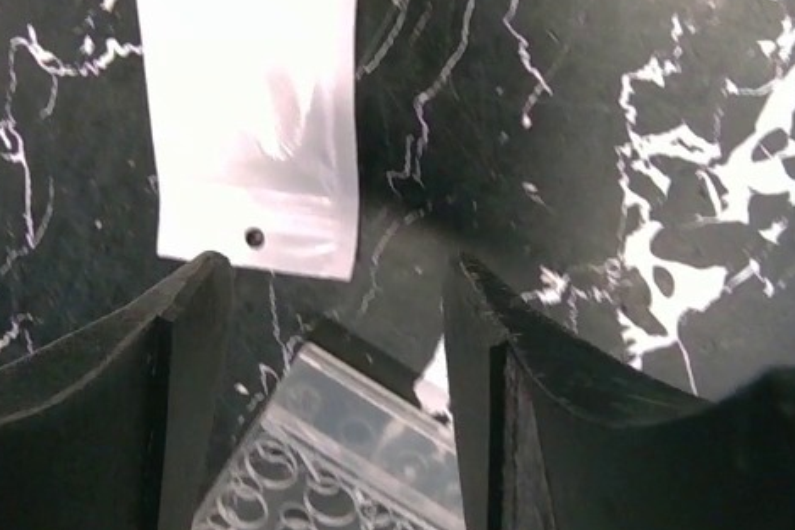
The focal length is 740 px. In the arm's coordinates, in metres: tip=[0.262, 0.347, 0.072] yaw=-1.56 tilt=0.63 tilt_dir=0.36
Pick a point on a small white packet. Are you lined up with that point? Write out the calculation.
Small white packet: pixel (246, 82)
Going straight down, the gripper lands at: (387, 191)
Gap right in the picture ≈ -0.038 m
Gap up in the picture ≈ 0.029 m
Picture right, in the arm's axes = (cos(yaw), sin(yaw)) = (cos(-1.56), sin(-1.56)) = (0.011, -1.000)
Picture up, in the arm's axes = (-sin(yaw), cos(yaw)) = (1.000, 0.011)
Move = gap right × picture right + gap up × picture up = -0.038 × (0.011, -1.000) + 0.029 × (1.000, 0.011) = (0.029, 0.038) m
New position = tip + move = (0.262, 0.347) + (0.029, 0.038) = (0.291, 0.385) m
Length of the move = √(0.029² + 0.038²) = 0.048 m
Lined up (within 0.02 m)? 0.048 ≥ 0.02, so no
